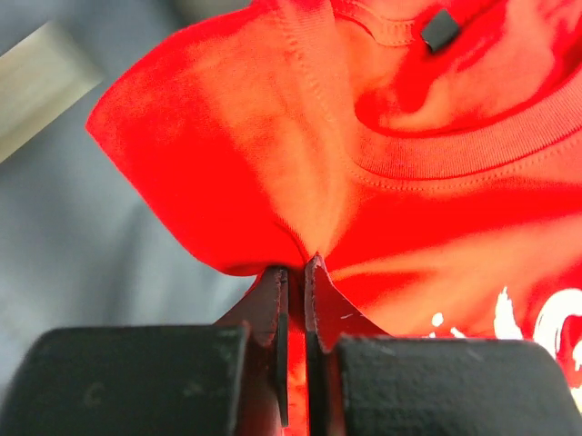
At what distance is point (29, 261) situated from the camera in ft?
0.90

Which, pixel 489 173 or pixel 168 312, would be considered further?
pixel 168 312

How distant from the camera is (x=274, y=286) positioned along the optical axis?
106 millimetres

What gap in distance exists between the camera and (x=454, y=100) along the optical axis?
0.18 meters

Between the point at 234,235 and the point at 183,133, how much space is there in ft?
0.13

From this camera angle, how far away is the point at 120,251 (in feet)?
0.97

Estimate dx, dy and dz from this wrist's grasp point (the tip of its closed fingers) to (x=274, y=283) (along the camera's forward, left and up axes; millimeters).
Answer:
(-41, 7, -1)

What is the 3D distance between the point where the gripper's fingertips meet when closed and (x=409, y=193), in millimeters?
68

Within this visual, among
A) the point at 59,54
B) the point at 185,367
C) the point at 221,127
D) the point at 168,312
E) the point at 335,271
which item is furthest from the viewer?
the point at 168,312

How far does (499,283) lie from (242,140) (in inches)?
6.27

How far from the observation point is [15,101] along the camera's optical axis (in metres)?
0.22

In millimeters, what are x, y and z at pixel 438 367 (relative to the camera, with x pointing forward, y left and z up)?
(31, -13, -13)

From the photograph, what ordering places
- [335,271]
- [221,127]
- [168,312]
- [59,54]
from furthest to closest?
[168,312] > [59,54] > [335,271] > [221,127]

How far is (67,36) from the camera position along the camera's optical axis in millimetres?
229

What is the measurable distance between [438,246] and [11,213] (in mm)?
295

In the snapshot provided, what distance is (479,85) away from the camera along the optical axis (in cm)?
17.9

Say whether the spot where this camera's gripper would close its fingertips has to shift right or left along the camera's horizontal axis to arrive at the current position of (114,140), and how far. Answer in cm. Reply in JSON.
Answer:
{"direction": "left", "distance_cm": 6.6}

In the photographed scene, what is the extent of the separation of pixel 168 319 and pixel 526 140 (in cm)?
29.1

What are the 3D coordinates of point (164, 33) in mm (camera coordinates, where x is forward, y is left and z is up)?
(271, 101, 143)

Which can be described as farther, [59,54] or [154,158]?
[59,54]

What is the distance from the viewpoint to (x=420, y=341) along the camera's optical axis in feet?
0.11

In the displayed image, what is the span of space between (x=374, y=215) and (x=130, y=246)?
8.67 inches

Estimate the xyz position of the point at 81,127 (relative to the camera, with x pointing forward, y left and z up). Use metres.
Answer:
(0.262, 0.160, 0.068)

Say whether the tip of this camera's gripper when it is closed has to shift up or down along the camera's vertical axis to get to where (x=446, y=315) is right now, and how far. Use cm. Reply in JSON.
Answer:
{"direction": "down", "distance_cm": 3.3}

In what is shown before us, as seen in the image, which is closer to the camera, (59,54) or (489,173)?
(489,173)

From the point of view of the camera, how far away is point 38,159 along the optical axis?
0.844 ft

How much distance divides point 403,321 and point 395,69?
0.13 metres
